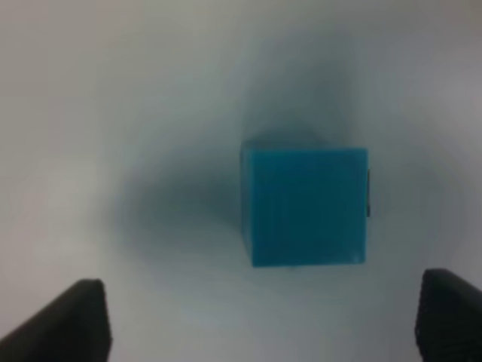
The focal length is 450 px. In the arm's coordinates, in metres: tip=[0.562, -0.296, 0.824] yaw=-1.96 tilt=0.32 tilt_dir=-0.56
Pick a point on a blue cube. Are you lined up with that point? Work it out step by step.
Blue cube: at (305, 204)
Spot straight below the gripper: (247, 265)
Gap right in the image ≈ 0.020 m
Gap up in the image ≈ 0.021 m
Image right, in the arm's axes = (cos(yaw), sin(yaw)) = (cos(-1.96), sin(-1.96)) = (-0.379, -0.925)
Image up, in the arm's axes = (-sin(yaw), cos(yaw)) = (0.925, -0.379)
Move = gap right · image right + gap up · image up = 0.020 · (-0.379, -0.925) + 0.021 · (0.925, -0.379) = (0.012, -0.026) m
Target = tip + move = (0.562, -0.296) + (0.012, -0.026) = (0.574, -0.322) m
Distance to move = √(0.012² + (-0.026)²) = 0.029 m
Lined up (within 0.02 m)? 0.029 ≥ 0.02, so no
